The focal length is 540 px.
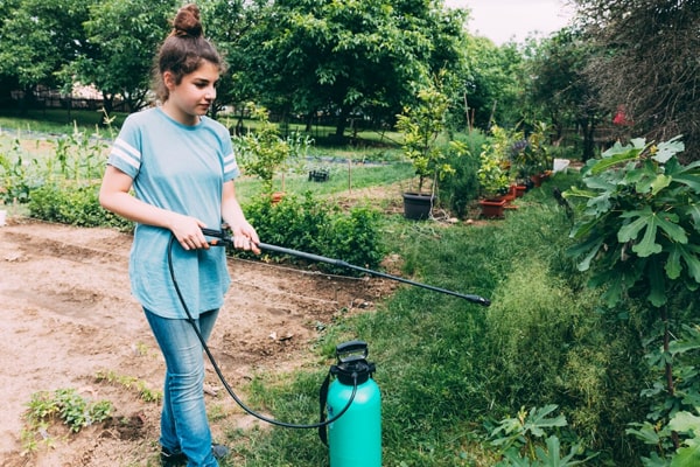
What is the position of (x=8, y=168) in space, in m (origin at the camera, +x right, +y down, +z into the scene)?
(-4.97, -0.94, 7.84)

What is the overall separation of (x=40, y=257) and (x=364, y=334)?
3985 mm

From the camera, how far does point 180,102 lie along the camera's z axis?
2045 mm

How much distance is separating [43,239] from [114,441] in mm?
4526

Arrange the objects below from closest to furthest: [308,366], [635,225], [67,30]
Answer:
[635,225] → [308,366] → [67,30]

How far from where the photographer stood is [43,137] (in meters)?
16.6

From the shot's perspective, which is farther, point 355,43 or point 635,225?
point 355,43

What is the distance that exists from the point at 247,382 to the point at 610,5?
6263mm

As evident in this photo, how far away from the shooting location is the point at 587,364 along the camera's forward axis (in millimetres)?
2588

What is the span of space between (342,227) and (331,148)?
1359cm

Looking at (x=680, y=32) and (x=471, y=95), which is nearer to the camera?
(x=680, y=32)

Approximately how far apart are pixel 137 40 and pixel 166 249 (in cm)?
1931

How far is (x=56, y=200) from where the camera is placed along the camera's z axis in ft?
24.1

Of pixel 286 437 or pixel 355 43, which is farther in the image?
pixel 355 43

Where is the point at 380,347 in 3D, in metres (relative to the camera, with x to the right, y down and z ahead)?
(0.20, 0.75, 3.54)

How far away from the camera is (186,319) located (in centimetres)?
209

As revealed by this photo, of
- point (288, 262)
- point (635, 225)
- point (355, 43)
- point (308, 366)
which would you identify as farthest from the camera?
point (355, 43)

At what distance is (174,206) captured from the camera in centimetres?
209

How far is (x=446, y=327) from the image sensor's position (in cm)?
359

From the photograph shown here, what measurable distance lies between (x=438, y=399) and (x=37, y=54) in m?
24.7

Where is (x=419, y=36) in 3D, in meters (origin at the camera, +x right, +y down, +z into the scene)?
(2.13, -6.02, 16.50)

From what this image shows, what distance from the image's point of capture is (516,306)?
299cm

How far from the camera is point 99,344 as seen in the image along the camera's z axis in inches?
148
